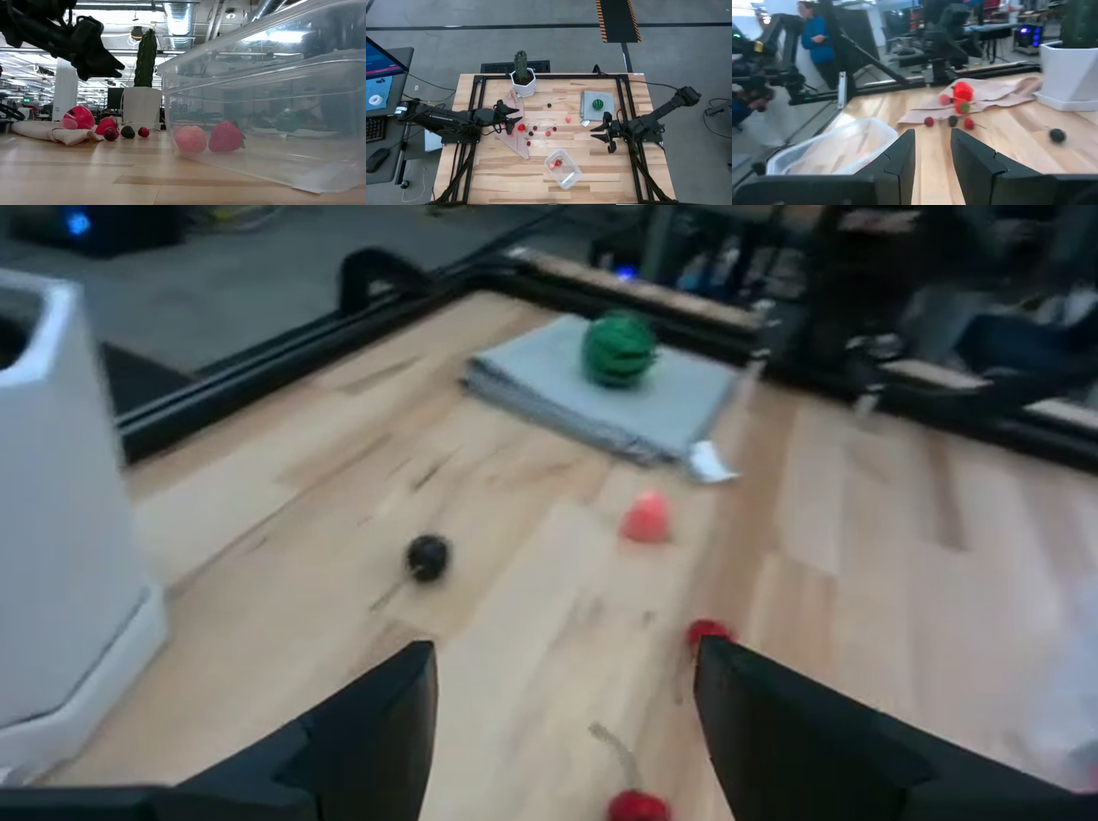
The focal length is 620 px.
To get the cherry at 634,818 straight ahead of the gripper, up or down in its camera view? down
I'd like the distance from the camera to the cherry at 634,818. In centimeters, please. approx. 22.9 centimeters
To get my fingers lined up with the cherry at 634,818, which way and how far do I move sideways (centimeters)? right by 3.7 centimeters
